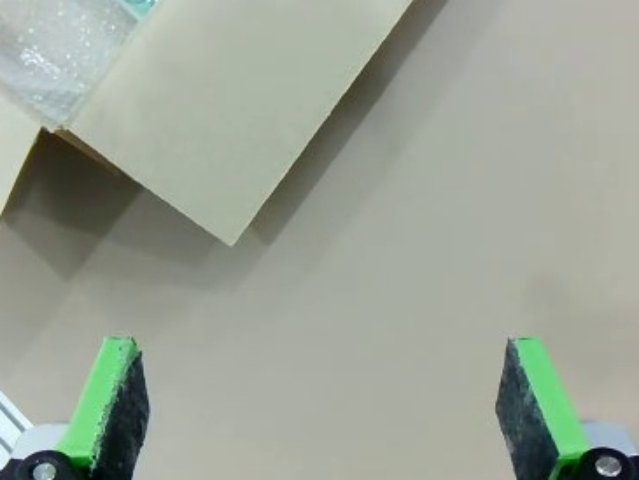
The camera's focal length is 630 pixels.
(1) Based on this photo, what's the distance between the spot at (622, 472) and the spot at (167, 191)?
(a) 60 inches
(b) 28 inches
(c) 13 inches
Solution: (c)
(2) Work out how far the worktop @ (594, 170) is from the camera's viewpoint.
(a) 16 inches
(b) 27 inches
Solution: (a)
(3) In the actual world, the worktop @ (594, 170) is how far from the spot at (161, 423)?
(a) 1 inch
(b) 6 inches
(c) 13 inches
(d) 3 inches
Solution: (c)
(4) What is the distance between the camera and the spot at (167, 191)?
(a) 21 inches
(b) 31 inches
(c) 15 inches
(d) 45 inches
Solution: (c)
